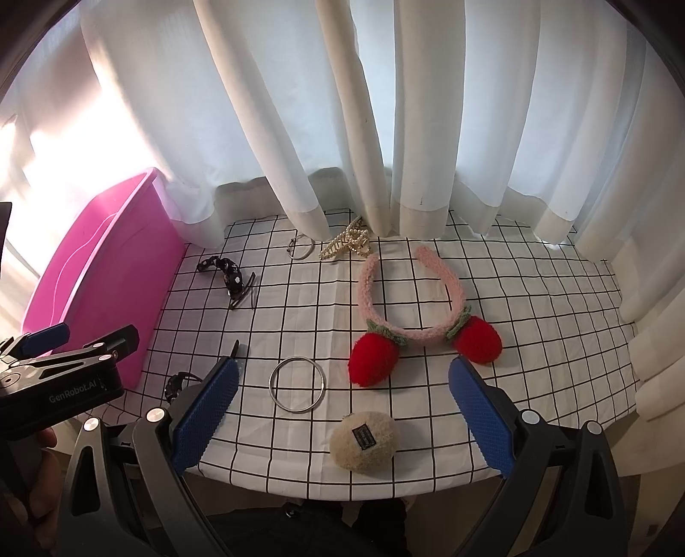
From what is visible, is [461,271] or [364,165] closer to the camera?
[364,165]

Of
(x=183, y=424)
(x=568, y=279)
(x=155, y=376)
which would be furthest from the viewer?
(x=568, y=279)

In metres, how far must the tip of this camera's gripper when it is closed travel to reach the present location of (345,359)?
0.20

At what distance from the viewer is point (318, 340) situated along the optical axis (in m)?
0.34

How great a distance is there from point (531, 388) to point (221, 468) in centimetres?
40.9

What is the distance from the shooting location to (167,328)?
1.206 feet

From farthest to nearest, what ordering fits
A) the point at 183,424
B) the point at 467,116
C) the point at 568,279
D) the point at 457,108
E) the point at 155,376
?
the point at 568,279 > the point at 155,376 > the point at 467,116 > the point at 457,108 > the point at 183,424

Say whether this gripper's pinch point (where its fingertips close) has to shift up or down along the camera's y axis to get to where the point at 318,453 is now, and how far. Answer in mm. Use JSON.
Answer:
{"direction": "down", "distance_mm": 149}

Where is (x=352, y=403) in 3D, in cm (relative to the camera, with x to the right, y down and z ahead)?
(0.9, 13.2, 29.3)

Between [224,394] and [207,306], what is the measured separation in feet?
1.11

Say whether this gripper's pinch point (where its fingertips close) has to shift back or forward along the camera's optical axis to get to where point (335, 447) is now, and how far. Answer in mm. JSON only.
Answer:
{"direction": "forward", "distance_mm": 105}

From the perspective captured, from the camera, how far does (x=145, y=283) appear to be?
0.34 meters

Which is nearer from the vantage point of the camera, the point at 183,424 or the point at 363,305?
the point at 183,424

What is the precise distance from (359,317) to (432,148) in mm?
241

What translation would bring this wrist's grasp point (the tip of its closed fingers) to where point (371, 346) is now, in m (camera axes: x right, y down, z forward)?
(0.030, 0.026, 0.165)

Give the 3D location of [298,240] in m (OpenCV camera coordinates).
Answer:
(-0.079, -0.087, 0.443)

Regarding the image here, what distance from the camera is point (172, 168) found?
308 millimetres

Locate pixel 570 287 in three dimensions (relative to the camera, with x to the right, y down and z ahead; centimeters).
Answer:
(40.6, -0.7, 34.3)

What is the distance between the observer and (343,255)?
1.356 feet

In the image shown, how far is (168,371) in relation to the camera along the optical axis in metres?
0.33

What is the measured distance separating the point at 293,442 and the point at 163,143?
44.1 centimetres

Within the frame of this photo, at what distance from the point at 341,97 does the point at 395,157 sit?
0.375 feet

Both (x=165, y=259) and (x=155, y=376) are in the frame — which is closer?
(x=155, y=376)

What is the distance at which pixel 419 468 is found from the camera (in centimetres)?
24.0

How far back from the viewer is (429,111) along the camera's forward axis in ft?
0.77

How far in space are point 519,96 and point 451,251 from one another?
0.27 meters

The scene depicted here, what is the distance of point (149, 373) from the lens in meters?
0.33
